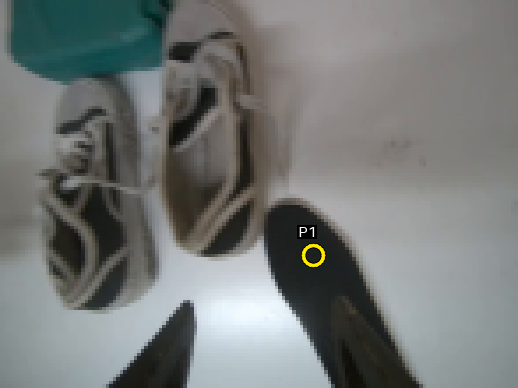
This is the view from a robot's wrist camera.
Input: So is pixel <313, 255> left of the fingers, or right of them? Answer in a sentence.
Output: Measured against the claw, pixel <313, 255> lies right.
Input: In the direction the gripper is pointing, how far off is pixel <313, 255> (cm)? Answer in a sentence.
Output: The along-axis distance from the fingertips to pixel <313, 255> works out to 10.7 centimetres.
